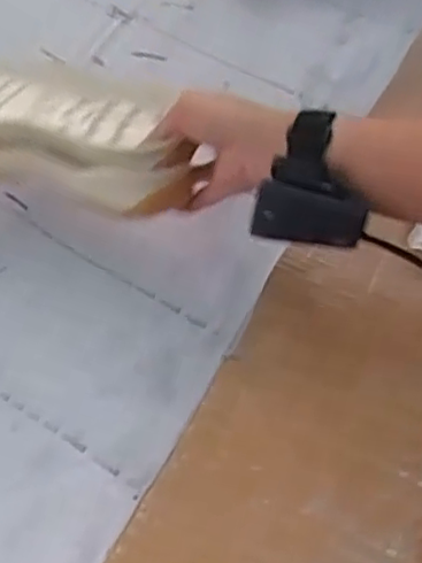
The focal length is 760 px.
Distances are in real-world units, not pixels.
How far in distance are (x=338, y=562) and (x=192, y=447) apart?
12.4 centimetres

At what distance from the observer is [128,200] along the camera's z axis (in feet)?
1.889

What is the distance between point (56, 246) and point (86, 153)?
0.110 meters

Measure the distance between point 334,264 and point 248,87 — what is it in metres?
0.256

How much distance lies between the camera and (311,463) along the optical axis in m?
0.490

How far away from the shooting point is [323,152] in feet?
1.595

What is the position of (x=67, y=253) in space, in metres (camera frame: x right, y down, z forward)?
(-0.121, -0.023, 0.659)

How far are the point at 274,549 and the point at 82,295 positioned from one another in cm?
27.3

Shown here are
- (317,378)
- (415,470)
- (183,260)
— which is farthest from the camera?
(183,260)

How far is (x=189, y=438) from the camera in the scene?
510 mm

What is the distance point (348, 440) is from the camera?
495 millimetres

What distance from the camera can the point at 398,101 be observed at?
68.2 centimetres

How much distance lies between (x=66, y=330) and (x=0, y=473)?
4.94 inches

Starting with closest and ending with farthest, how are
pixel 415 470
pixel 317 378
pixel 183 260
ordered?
pixel 415 470 → pixel 317 378 → pixel 183 260

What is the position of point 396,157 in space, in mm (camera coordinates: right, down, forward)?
(113, -75, 469)

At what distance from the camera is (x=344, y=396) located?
0.514 meters

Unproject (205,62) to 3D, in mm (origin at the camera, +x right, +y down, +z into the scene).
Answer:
(-4, -213, 780)

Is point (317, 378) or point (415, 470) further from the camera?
point (317, 378)

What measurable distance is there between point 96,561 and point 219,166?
0.285m

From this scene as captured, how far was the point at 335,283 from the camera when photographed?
0.568 m

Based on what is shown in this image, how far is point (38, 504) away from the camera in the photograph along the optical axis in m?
0.533

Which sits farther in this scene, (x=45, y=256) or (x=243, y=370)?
(x=45, y=256)

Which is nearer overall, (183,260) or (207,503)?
(207,503)
